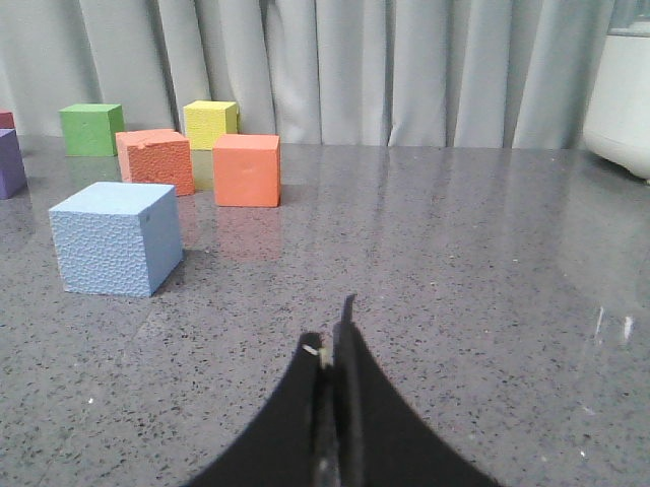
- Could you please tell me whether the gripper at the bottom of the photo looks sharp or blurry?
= The gripper looks blurry.
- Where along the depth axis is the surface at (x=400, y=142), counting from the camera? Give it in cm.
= 76.6
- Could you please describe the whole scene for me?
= Several colourful blocks sit on the left side of a speckled grey surface, with a pale, ridged backdrop behind them. A white, rounded object is partly visible at the upper right. Dark, pointed gripper fingers reach in from the bottom of the view.
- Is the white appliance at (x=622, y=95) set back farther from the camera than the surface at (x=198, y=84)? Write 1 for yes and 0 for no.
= 0
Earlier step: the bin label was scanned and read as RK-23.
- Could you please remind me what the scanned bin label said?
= RK-23
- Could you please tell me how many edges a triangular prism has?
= Nine edges
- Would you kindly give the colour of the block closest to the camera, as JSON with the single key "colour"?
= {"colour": "light blue"}
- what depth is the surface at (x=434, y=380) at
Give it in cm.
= 26.1
